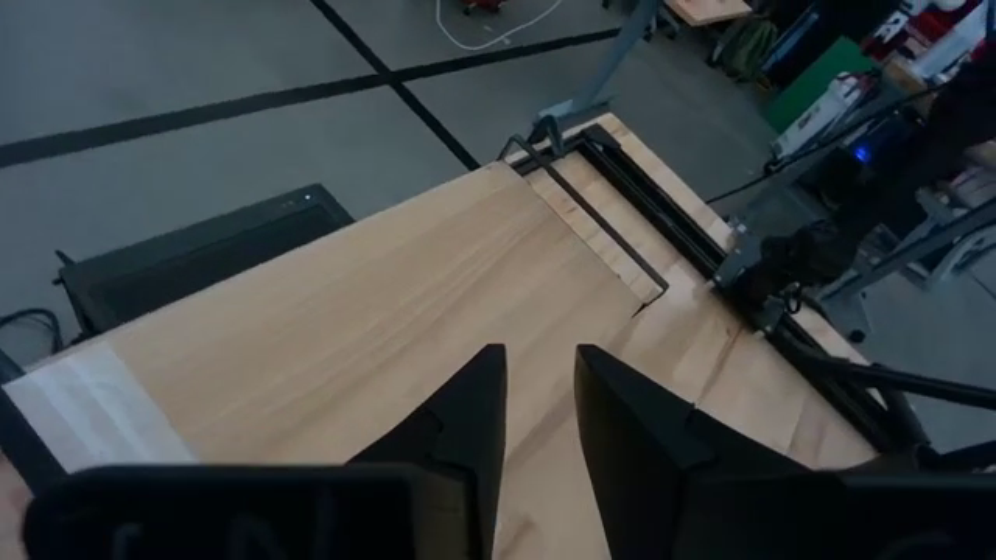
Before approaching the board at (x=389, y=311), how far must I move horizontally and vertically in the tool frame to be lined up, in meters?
Go 0.089 m left and 0.083 m down.
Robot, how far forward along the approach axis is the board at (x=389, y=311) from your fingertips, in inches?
About 9.0 in.
